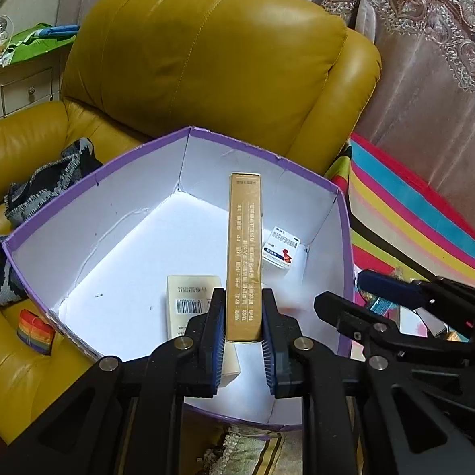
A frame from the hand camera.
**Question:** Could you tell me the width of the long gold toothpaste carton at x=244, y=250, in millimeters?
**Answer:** Something like 15 millimeters.

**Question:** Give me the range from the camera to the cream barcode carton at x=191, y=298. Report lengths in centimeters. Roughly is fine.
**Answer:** It's about 21 centimeters away.

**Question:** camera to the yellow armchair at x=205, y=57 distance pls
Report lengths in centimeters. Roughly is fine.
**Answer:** About 34 centimeters from the camera.

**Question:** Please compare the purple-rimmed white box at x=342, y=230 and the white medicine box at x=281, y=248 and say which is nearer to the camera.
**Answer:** The purple-rimmed white box is nearer.

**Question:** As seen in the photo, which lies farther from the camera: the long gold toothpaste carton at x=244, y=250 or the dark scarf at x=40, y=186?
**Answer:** The more distant is the dark scarf.

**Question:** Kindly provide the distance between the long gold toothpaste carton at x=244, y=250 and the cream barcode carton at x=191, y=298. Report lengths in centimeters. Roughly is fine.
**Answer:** It's about 12 centimeters.

